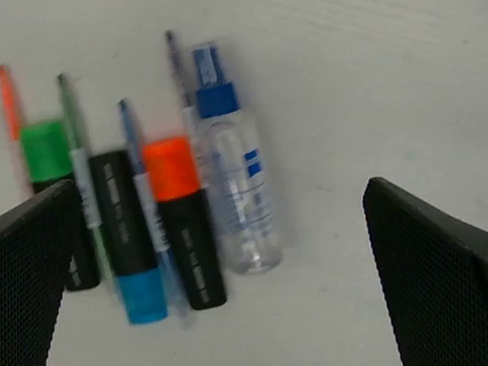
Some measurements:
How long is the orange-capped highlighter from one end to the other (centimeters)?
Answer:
10.5
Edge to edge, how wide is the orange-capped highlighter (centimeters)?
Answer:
2.6
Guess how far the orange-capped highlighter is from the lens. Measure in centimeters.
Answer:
30.0
